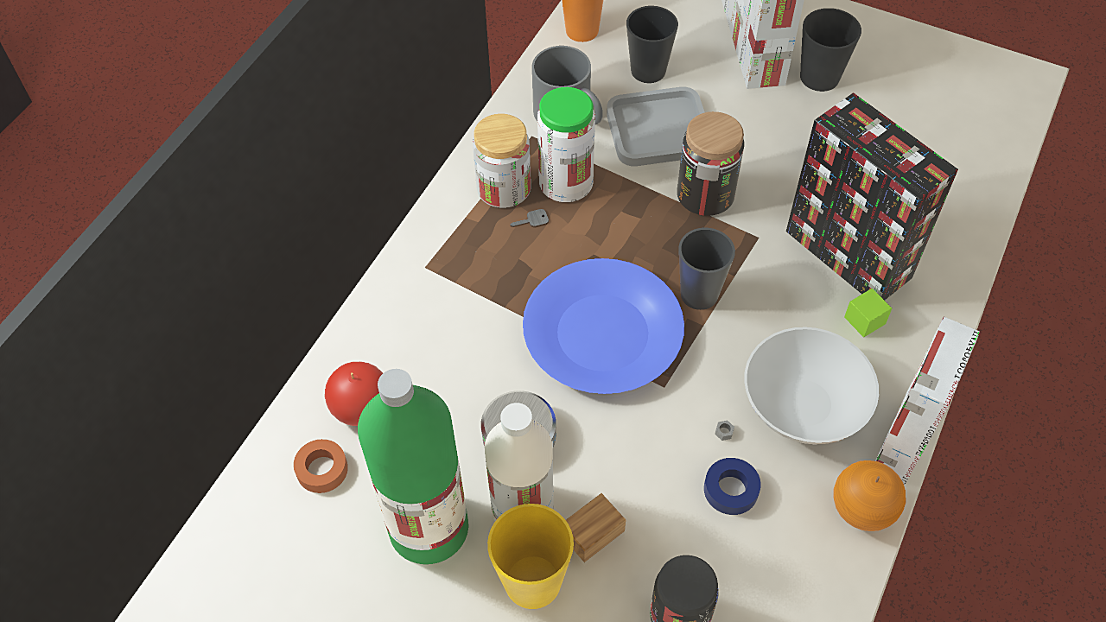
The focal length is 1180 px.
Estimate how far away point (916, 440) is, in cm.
124.0
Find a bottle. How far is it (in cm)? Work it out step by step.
Pixel: (414, 469)
Edge pixels: (369, 473), (457, 458)
Span in the image = √((457 - 369)² + (473 - 458)²) = 89 px
True span ≈ 8.4 cm
Depth = focal length × true span / span in the image = 1180 × 8.4 / 89 = 111.4 cm
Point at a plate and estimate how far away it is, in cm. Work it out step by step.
Pixel: (603, 326)
Edge pixels: (523, 326), (683, 326)
Span in the image = 683 - 523 = 160 px
True span ≈ 19.3 cm
Depth = focal length × true span / span in the image = 1180 × 19.3 / 160 = 142.3 cm
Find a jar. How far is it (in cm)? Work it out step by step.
Pixel: (710, 163)
Edge pixels: (700, 214), (719, 112)
Span in the image = √((719 - 700)² + (214 - 112)²) = 104 px
True span ≈ 13.4 cm
Depth = focal length × true span / span in the image = 1180 × 13.4 / 104 = 152.0 cm
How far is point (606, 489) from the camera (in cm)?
131.7
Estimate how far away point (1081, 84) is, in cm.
292.6
